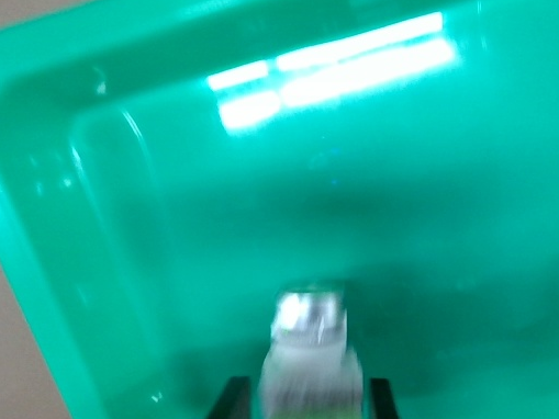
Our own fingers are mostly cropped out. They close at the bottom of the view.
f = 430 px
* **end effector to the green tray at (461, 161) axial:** 14 mm
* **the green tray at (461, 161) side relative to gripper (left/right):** Right
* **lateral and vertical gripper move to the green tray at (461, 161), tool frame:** Right 61 mm / up 93 mm
